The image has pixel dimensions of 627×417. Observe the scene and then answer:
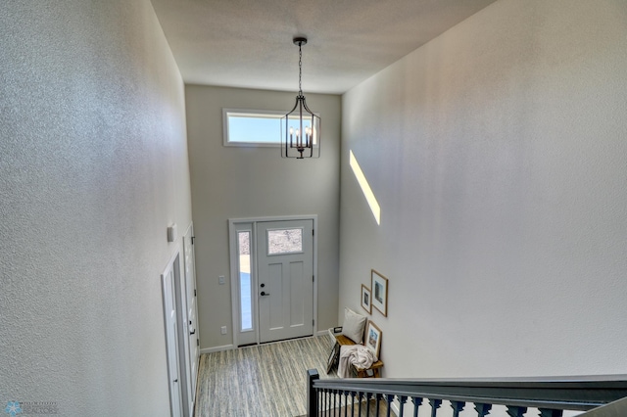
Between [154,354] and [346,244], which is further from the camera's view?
[346,244]

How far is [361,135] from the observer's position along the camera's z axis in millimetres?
4301

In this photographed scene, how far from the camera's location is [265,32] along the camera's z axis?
263cm

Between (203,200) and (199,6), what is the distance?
2.88 metres

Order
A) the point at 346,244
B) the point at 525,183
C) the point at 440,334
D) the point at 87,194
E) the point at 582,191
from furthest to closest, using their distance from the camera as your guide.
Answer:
the point at 346,244 → the point at 440,334 → the point at 525,183 → the point at 582,191 → the point at 87,194

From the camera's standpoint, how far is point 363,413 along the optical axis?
3680 millimetres

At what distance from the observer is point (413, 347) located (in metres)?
3.22

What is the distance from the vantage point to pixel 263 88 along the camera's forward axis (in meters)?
4.54

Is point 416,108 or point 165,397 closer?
point 165,397

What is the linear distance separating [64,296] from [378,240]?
346cm

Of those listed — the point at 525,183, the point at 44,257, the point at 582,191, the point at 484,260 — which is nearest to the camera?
the point at 44,257

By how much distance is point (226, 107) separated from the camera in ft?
14.7

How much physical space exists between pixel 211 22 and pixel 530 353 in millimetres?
3341

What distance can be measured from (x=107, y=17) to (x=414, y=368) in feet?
12.3

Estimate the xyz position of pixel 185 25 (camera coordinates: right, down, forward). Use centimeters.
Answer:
(-106, -152, 249)

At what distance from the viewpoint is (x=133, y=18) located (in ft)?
5.48

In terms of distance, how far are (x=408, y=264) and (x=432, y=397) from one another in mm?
2353

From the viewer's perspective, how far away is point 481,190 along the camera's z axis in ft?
7.56

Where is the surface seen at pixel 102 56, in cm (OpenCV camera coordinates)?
(-83, -60, 117)

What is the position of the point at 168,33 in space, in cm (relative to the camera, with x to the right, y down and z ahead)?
(-128, -154, 263)

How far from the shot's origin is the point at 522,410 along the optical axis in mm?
759

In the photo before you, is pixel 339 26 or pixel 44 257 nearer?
pixel 44 257

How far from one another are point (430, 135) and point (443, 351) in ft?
6.63
